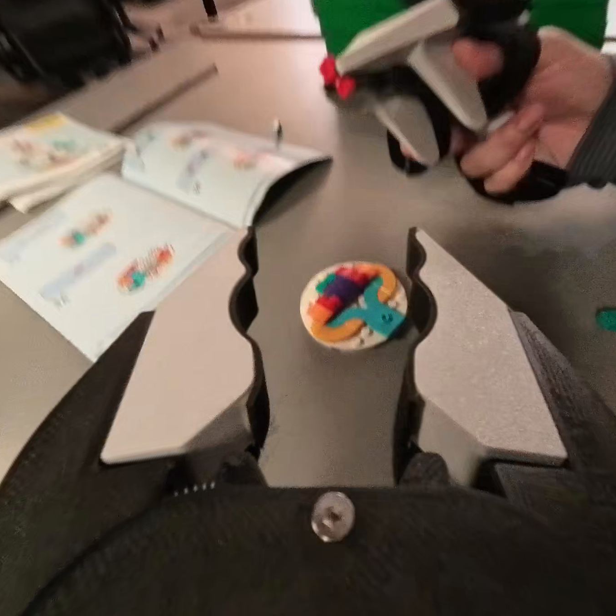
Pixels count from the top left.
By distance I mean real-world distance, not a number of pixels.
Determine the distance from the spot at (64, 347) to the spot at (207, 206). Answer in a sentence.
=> The spot at (64, 347) and the spot at (207, 206) are 137 mm apart.
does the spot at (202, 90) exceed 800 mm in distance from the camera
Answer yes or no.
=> No.
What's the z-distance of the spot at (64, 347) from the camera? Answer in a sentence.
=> In camera coordinates, the spot at (64, 347) has a depth of 239 mm.
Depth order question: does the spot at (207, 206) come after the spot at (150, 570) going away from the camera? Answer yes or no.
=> Yes.
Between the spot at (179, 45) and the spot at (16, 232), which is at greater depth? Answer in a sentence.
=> Between the spot at (179, 45) and the spot at (16, 232), the one lying at greater depth is the spot at (179, 45).
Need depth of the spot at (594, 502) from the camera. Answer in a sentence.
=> The distance from the camera to the spot at (594, 502) is 56 mm.
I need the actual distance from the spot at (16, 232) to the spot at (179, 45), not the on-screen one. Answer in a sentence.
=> The spot at (16, 232) and the spot at (179, 45) sit about 485 mm from each other.
